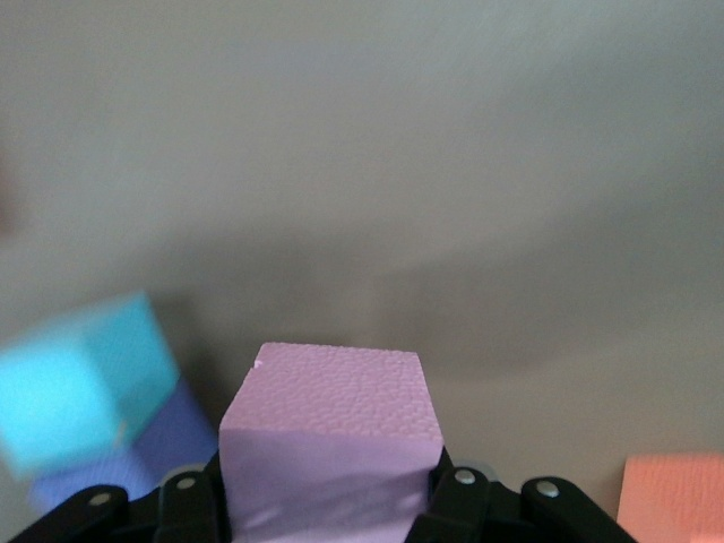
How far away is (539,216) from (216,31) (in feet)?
0.61

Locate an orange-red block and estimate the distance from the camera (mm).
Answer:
[675, 497], 263 mm

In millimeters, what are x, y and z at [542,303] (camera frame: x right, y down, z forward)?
(100, 17, 247)

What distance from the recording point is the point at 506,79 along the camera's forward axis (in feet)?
0.70

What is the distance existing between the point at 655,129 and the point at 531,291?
0.10 m

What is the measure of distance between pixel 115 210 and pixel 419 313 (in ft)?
0.57

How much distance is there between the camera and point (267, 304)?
0.25 meters

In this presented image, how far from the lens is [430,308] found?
0.25 m

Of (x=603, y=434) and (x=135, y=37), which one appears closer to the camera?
(x=135, y=37)

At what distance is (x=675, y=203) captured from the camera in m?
0.23

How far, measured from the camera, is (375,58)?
21.0 cm

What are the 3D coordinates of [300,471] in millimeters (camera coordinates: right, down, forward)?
(-16, 50, 109)

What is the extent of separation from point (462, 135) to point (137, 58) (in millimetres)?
164

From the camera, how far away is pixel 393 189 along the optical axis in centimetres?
22.8

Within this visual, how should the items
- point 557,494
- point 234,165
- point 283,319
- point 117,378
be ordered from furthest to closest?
point 283,319
point 234,165
point 117,378
point 557,494

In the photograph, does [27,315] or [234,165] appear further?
[27,315]

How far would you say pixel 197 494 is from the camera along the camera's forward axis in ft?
0.35

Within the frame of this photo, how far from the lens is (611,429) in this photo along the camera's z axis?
272 millimetres
